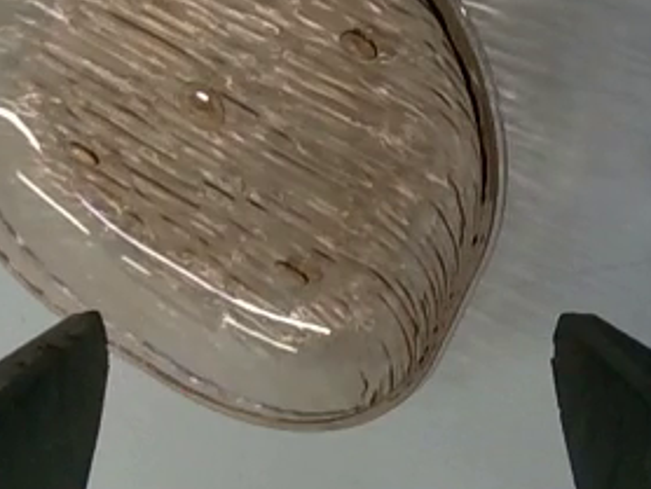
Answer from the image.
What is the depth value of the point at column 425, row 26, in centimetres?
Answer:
17.0 cm
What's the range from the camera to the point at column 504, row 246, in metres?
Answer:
0.192 m
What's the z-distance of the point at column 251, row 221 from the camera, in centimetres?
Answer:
21.7 cm
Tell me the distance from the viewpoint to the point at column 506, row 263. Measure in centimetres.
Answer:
19.4 cm
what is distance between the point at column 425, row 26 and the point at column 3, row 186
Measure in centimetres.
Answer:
12.6 cm
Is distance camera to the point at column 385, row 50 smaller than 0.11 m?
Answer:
Nope
